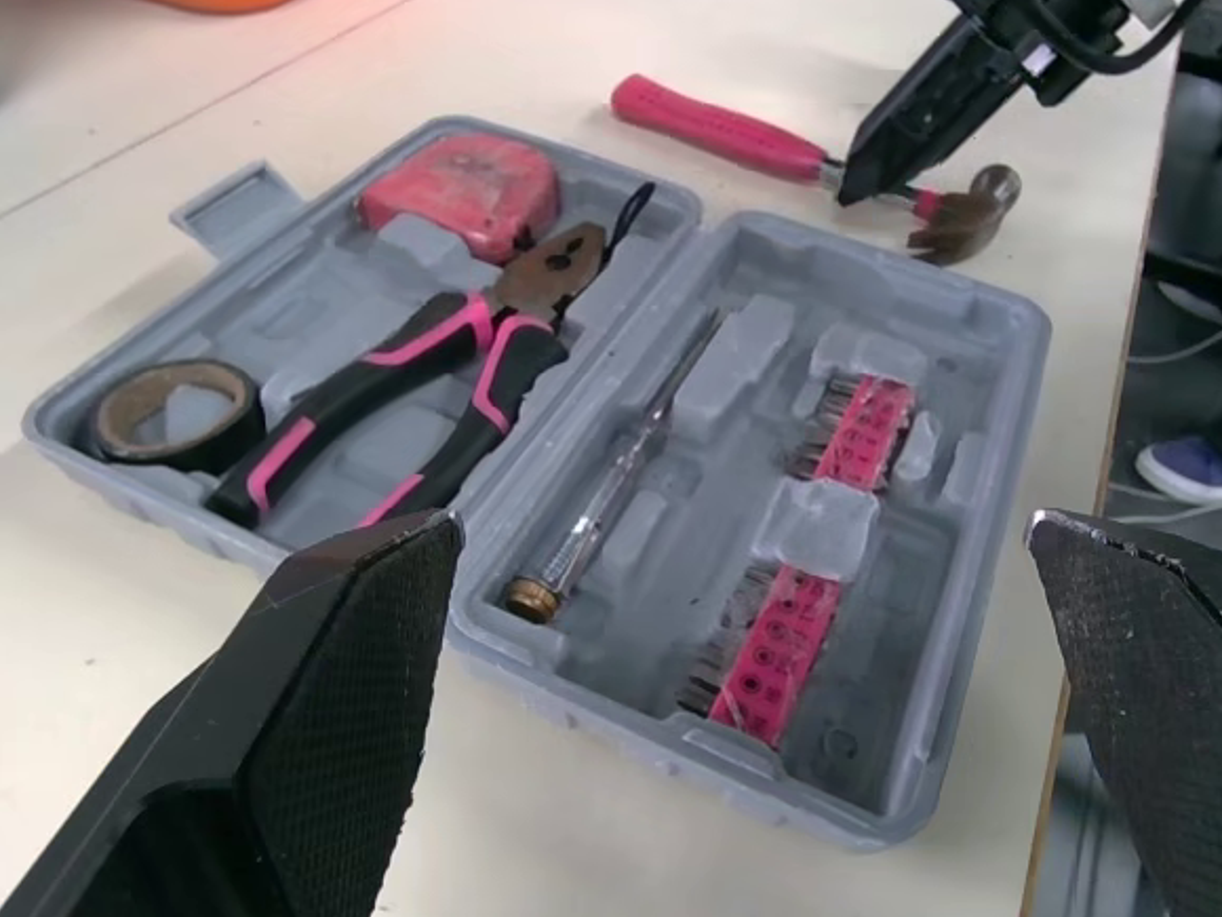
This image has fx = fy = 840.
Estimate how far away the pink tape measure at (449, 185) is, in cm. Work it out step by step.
Physical size ~ 6.3 cm
Opposite edges: (389, 168), (558, 216)
Size in the image = sqrt((558 - 389)**2 + (216 - 168)**2) = 176 px
Depth = focal length * physical size / size in the image = 840 * 6.3 / 176 = 30.1 cm
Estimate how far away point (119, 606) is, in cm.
20.2
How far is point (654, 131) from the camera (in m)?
0.374
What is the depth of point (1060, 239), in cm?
34.7
